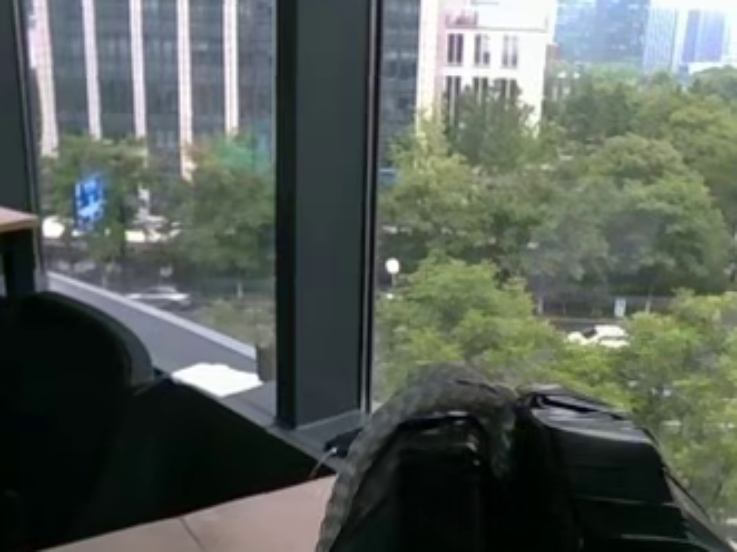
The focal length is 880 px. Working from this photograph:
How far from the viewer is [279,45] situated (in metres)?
1.03

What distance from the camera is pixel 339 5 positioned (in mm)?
1021

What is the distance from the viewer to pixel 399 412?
0.09m

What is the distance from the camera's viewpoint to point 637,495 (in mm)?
71

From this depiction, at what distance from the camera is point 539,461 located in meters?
0.08

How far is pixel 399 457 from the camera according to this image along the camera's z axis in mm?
78

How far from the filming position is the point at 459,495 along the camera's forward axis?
71 mm
